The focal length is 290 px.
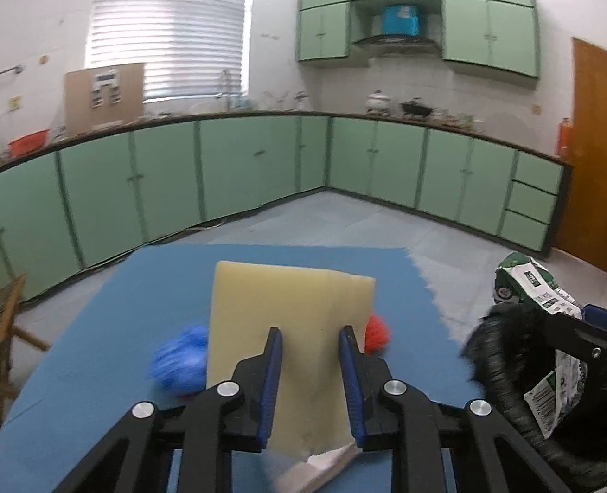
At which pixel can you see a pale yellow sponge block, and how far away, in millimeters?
(287,316), 117 millimeters

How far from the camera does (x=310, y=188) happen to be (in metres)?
2.54

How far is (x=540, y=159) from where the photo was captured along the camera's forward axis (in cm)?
135.4

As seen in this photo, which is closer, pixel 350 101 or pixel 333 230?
pixel 333 230

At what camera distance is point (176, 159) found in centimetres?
151.4

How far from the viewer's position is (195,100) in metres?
1.91

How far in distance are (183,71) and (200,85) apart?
19.8 cm

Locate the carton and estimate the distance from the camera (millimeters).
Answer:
(538, 289), 132 millimeters

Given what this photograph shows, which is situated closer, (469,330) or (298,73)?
(469,330)

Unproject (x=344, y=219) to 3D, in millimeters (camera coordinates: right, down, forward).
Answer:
(303, -203, 2079)

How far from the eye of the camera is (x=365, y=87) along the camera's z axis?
254.5 cm

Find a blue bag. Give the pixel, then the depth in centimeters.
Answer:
(183,361), 23.0 centimeters

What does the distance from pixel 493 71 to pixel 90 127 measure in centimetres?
272.8

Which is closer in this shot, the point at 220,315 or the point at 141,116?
the point at 220,315

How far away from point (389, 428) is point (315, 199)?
7.997 feet

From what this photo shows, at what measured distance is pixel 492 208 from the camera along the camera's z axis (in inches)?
68.23

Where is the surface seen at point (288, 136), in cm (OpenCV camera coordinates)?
(-12.3, -86.9, 212.0)

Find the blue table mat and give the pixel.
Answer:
[92,363]

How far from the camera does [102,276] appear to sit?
1.30 metres

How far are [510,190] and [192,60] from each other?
2545 mm

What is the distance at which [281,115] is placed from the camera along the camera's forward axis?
6.524 ft
